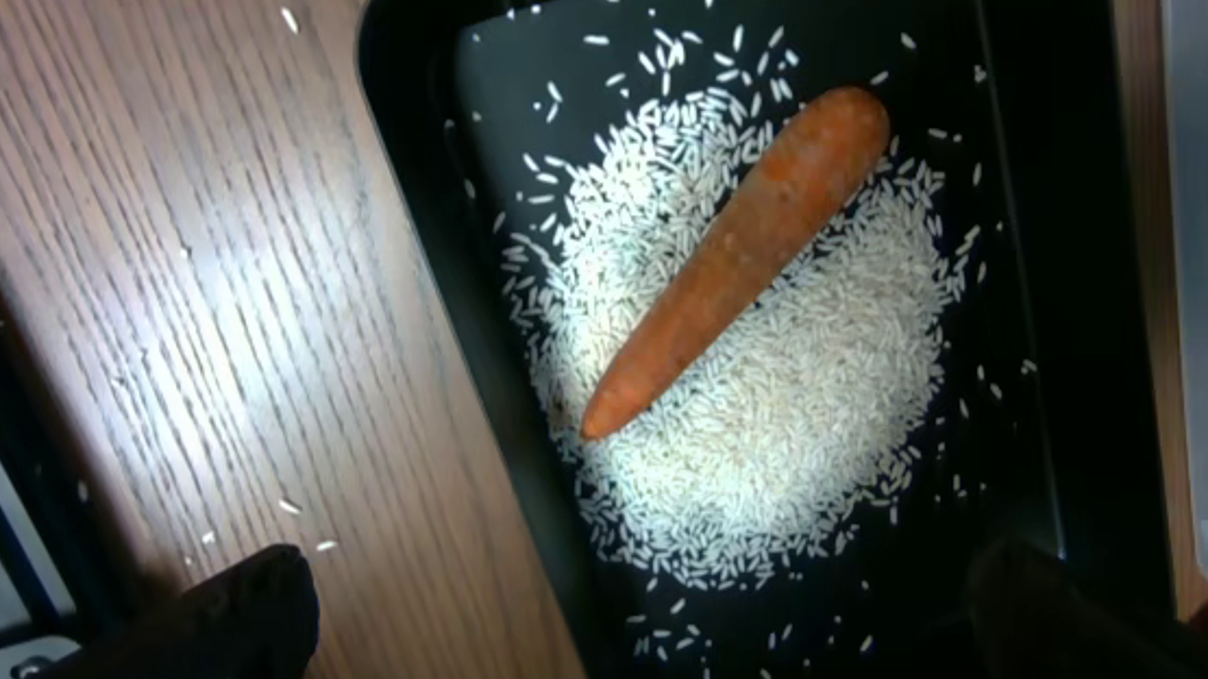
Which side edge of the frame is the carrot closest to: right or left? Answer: right
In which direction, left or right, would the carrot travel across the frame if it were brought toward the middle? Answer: left
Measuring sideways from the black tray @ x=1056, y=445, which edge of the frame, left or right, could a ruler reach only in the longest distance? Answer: left
